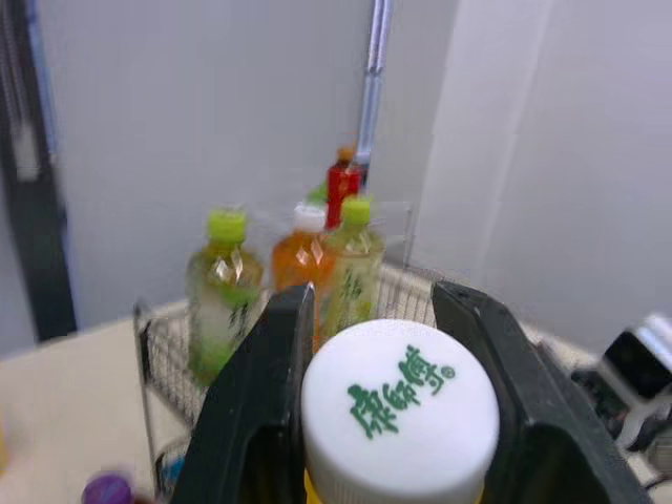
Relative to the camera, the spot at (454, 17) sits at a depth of 90.6 centimetres.
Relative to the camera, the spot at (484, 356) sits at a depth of 7.1 centimetres.
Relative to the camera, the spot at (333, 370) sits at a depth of 6.8 centimetres.
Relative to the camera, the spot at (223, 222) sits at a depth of 33.5 centimetres.
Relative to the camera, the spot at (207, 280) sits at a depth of 33.6 centimetres.
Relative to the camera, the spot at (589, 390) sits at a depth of 36.0 centimetres.
